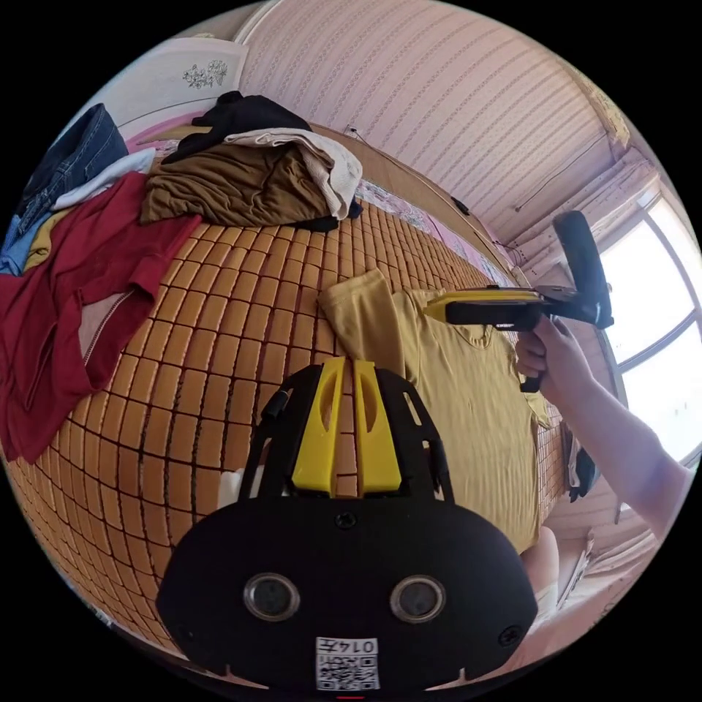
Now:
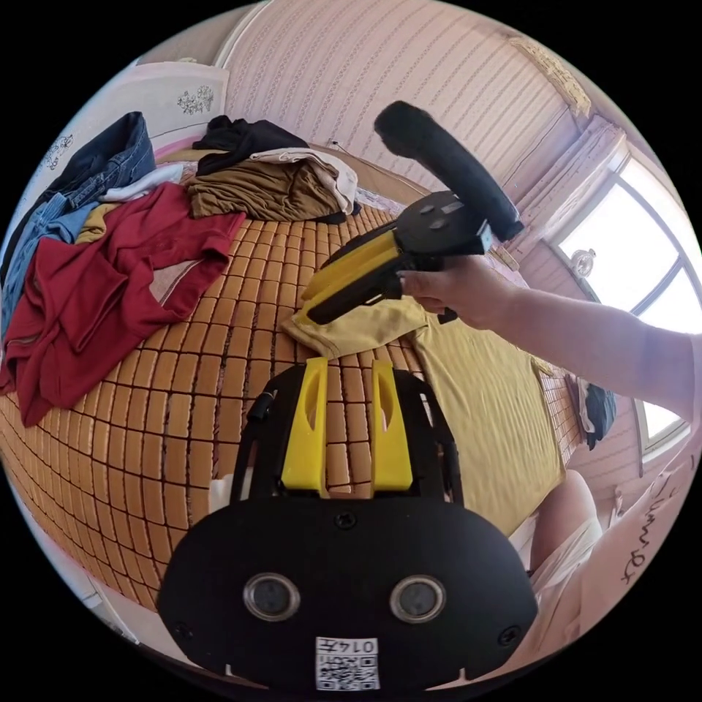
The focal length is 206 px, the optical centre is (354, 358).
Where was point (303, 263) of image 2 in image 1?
[256, 299]
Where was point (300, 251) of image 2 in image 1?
[258, 277]
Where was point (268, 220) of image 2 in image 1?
[228, 225]
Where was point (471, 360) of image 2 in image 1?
[465, 435]
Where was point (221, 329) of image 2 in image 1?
[139, 410]
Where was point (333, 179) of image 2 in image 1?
[327, 171]
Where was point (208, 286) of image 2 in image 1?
[129, 335]
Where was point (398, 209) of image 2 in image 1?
[412, 213]
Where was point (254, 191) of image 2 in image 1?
[218, 185]
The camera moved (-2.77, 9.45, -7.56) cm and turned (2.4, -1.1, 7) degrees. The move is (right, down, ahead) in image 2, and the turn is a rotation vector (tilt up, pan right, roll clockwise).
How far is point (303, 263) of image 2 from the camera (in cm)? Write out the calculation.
Match in image 1: (256, 299)
Lens distortion: too large to triangulate
Depth ≈ 26.8 cm
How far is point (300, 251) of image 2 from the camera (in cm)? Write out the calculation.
Match in image 1: (258, 277)
Lens distortion: too large to triangulate
Depth ≈ 28.1 cm
